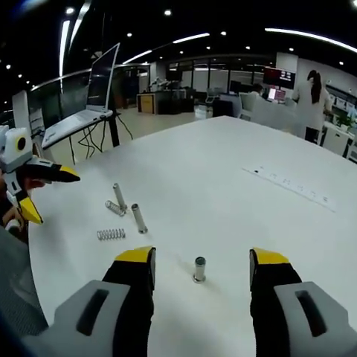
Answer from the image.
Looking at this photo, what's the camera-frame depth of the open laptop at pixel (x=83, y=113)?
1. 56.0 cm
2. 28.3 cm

1

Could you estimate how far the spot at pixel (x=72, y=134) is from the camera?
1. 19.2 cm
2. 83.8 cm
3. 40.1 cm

3

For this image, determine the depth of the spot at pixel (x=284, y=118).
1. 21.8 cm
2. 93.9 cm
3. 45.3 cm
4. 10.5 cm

2

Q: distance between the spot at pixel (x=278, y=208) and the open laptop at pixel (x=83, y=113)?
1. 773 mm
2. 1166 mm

1

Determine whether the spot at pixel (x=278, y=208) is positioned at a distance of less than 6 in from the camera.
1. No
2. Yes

1

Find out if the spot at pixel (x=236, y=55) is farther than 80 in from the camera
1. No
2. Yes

2

